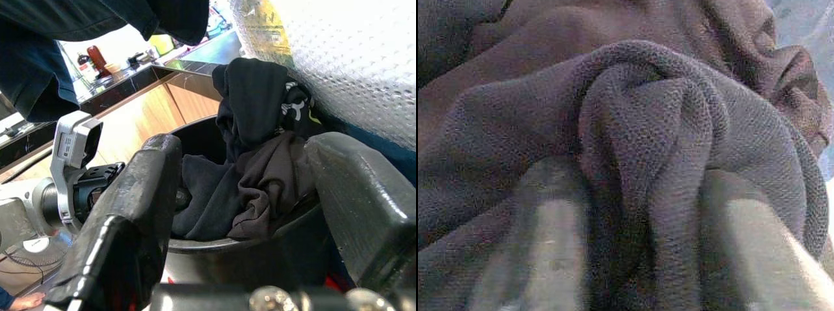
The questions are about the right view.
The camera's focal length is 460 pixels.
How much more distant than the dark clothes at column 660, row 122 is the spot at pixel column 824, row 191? About 3.0 centimetres
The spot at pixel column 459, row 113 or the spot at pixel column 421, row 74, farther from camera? The spot at pixel column 421, row 74
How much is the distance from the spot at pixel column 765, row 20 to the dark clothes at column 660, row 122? About 7.0 centimetres
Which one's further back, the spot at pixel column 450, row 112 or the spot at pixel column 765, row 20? The spot at pixel column 765, row 20
